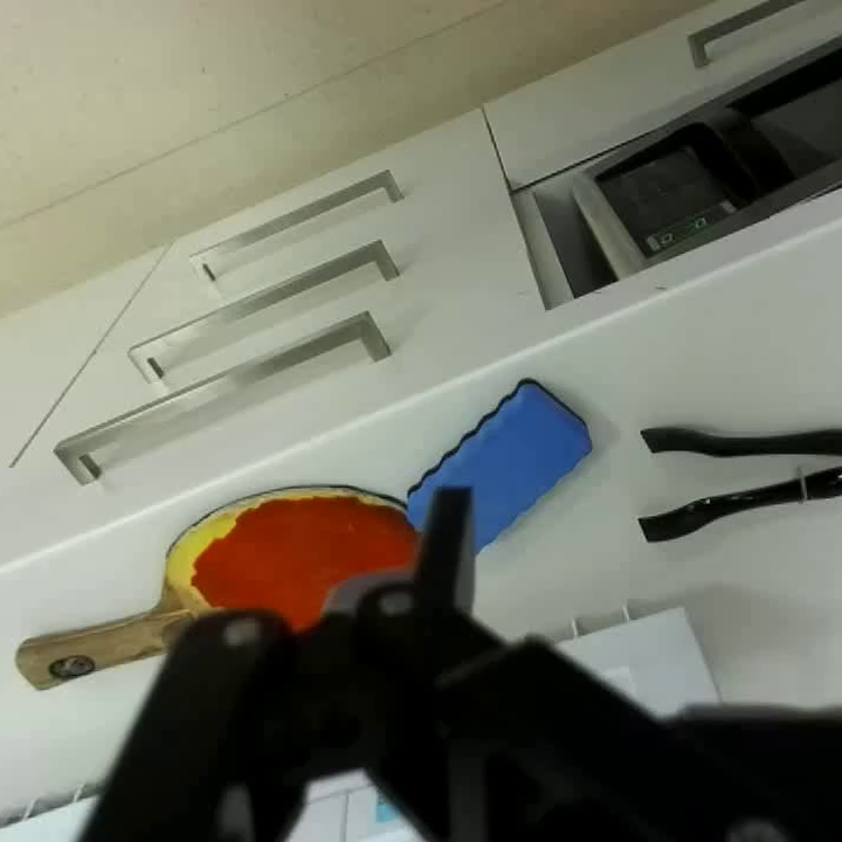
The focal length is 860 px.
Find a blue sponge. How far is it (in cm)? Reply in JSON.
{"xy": [528, 442], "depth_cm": 46.9}
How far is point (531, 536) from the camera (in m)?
0.530
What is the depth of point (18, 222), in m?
1.268
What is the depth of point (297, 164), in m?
1.270
